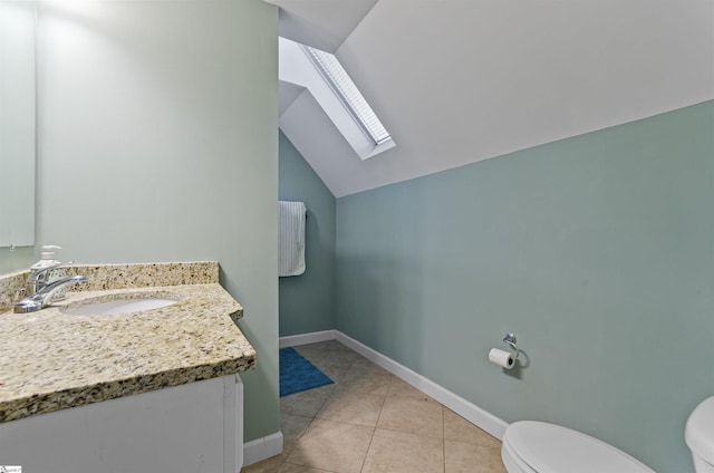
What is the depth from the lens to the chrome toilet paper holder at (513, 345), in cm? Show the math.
Edges: (506, 333), (520, 353)
Real span across the line of sight ≈ 13.3 cm
Span in pixels = √((520 − 506)² + (353 − 333)²) = 24 px
Focal length ≈ 300 px
Depth = focal length × real span ÷ span in pixels = 300 × 13.3 ÷ 24 = 166.2 cm
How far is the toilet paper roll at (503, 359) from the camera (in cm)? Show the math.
Edges: (488, 352), (515, 364)
Real span across the line of sight ≈ 15.0 cm
Span in pixels = √((515 − 488)² + (364 − 352)²) = 30 px
Depth = focal length × real span ÷ span in pixels = 300 × 15.0 ÷ 30 = 150.0 cm
